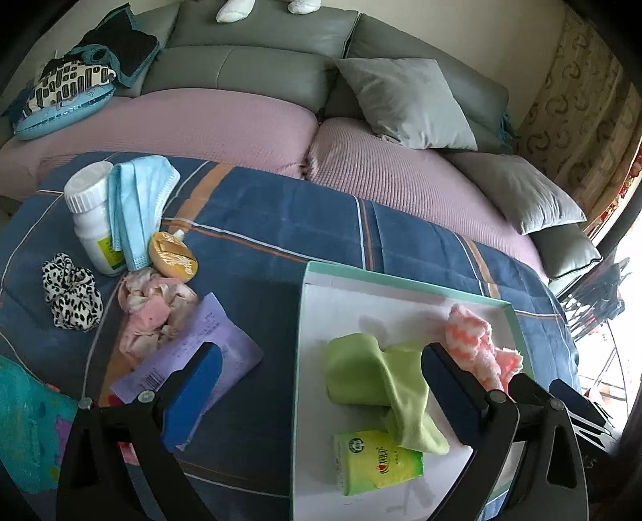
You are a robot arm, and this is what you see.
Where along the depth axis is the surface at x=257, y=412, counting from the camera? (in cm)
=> 15.2 cm
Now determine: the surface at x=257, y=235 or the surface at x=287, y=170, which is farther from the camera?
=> The surface at x=287, y=170
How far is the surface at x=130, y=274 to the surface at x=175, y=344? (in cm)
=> 9.0 cm
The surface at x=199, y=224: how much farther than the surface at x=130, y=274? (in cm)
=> 6.8 cm
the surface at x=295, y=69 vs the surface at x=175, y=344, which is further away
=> The surface at x=295, y=69
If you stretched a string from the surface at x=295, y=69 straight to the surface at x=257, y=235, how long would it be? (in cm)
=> 77.4 cm
